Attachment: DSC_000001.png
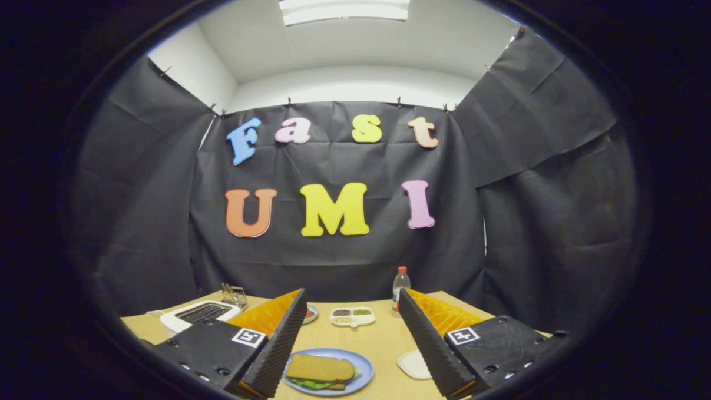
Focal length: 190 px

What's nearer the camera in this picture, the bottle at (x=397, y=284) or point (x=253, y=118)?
The bottle at (x=397, y=284)

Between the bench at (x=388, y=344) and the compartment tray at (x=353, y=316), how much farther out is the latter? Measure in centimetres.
20.1 centimetres

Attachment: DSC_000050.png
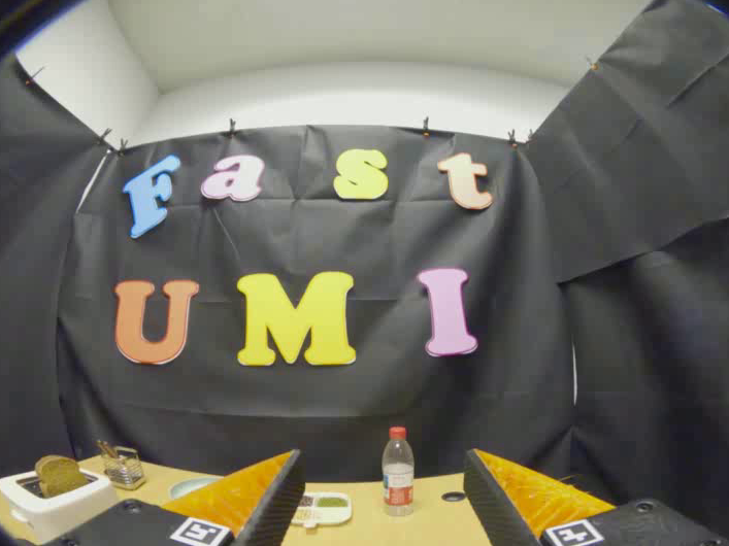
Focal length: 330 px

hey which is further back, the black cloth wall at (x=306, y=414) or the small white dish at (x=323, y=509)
The black cloth wall

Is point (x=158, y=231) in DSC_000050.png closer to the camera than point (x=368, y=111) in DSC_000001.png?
Yes

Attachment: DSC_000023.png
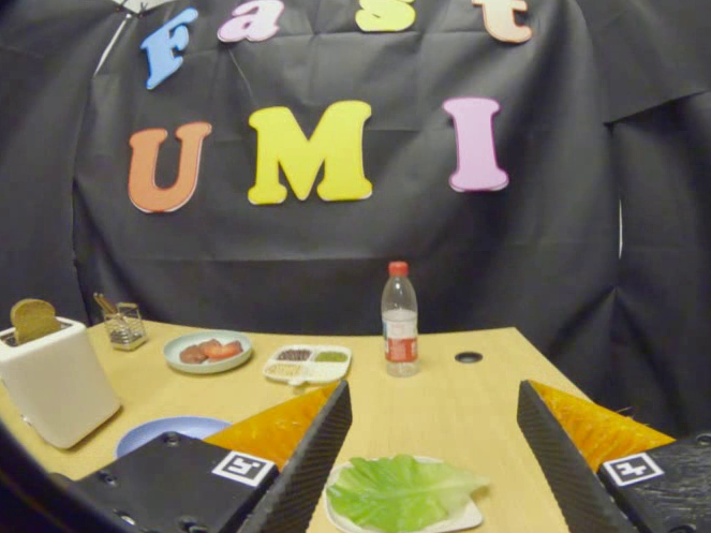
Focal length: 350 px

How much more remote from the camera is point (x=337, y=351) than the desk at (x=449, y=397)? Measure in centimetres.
20.5 centimetres

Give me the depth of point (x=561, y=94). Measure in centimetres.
75.9 centimetres

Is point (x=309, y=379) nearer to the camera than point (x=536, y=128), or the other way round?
Point (x=309, y=379)

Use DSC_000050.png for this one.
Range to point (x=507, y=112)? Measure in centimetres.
145.3 centimetres

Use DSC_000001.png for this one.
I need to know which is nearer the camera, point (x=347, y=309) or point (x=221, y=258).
Point (x=347, y=309)

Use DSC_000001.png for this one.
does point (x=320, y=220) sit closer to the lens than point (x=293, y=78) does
Yes

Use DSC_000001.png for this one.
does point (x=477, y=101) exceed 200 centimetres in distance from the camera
No

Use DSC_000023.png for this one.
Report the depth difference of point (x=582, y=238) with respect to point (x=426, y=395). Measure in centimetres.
30.6 centimetres

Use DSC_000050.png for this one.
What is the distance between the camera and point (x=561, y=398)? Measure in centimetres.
86.2 centimetres

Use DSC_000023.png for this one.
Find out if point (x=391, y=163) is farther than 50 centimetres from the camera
Yes

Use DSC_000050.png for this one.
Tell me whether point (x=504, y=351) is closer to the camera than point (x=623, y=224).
No

